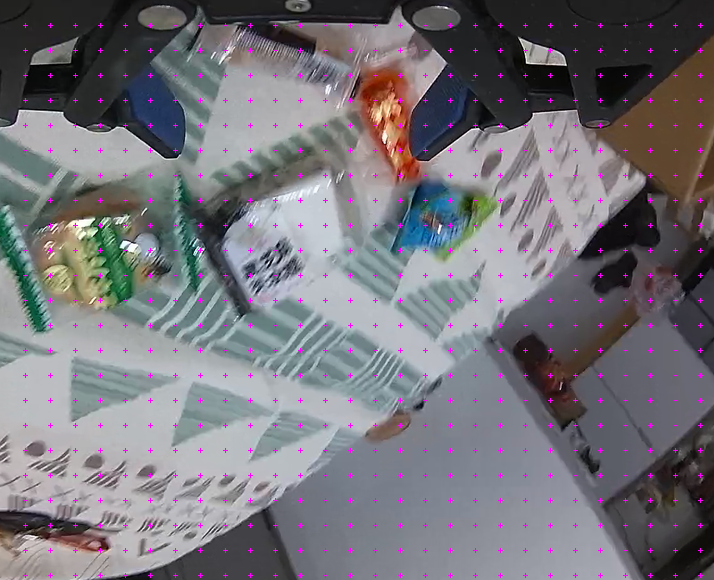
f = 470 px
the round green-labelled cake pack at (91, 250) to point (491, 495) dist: 124.9 centimeters
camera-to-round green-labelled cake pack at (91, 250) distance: 15.3 centimeters
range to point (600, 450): 203.7 centimeters
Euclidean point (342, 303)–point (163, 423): 14.0 centimeters
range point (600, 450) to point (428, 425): 131.5 centimeters
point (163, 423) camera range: 27.6 centimeters
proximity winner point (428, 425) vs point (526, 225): Point (526, 225)
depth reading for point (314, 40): 14.3 centimeters
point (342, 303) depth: 27.7 centimeters
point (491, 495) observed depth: 115.5 centimeters
